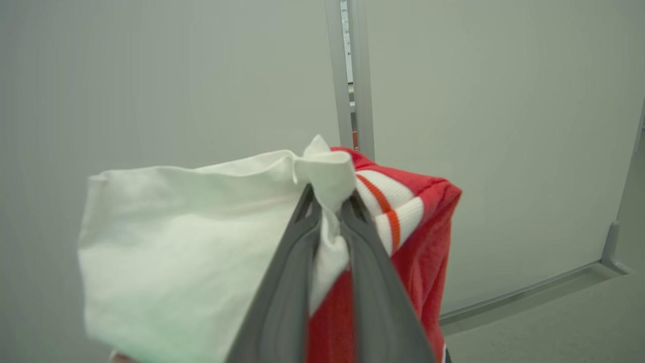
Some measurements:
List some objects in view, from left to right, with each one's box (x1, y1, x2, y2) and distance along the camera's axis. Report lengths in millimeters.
- gray partition panel: [0, 0, 340, 362]; 428 mm
- gray partition panel: [364, 0, 645, 313]; 629 mm

